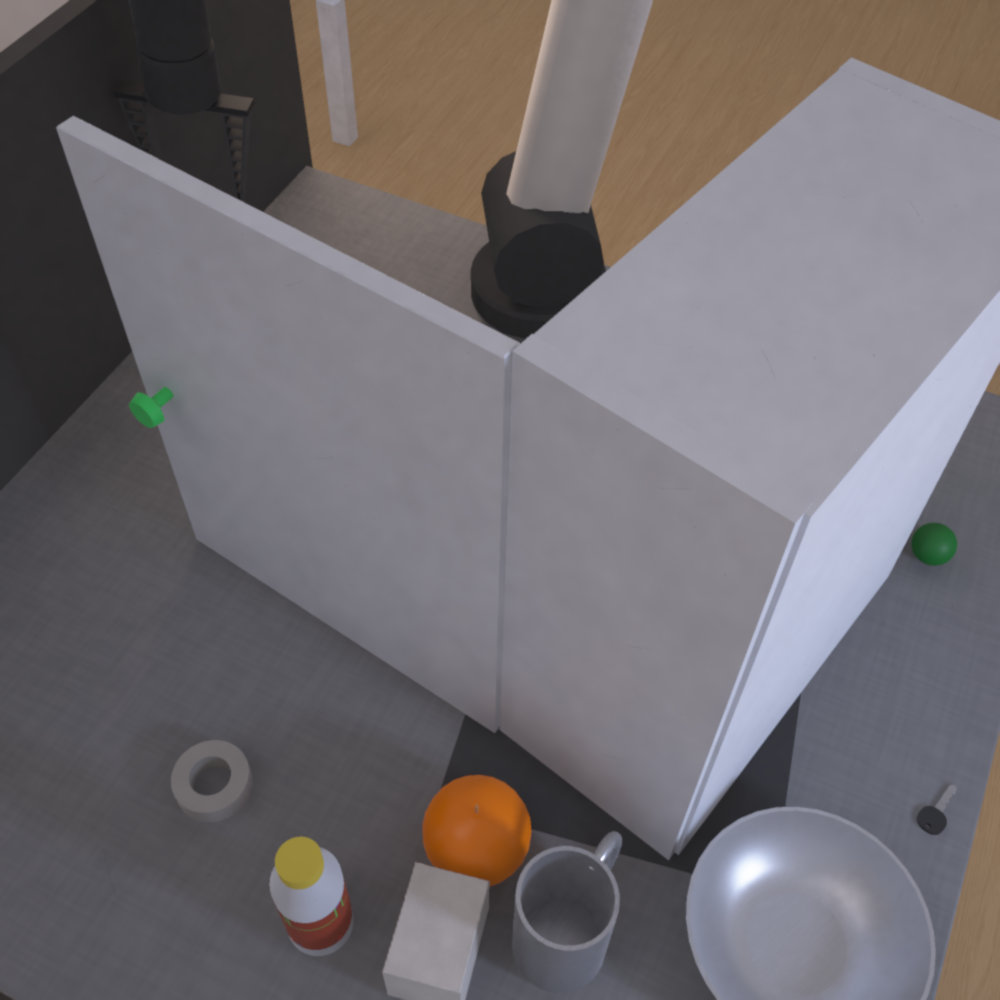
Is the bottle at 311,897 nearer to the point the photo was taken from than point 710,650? no
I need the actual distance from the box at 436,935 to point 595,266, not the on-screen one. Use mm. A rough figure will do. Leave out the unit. 650
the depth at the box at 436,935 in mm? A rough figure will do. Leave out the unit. 780
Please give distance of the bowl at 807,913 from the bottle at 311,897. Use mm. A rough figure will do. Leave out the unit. 364
